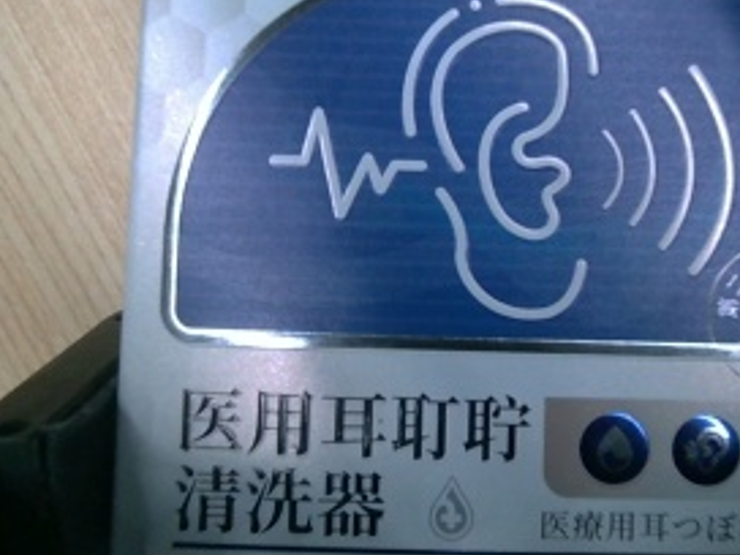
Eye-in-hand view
The depth of pixel (678, 289) is 62 mm.
As far as I can tell, the ear logo @ (507, 175) is 64 mm from the camera.
The camera's distance to pixel (515, 164) comes out to 64 mm.
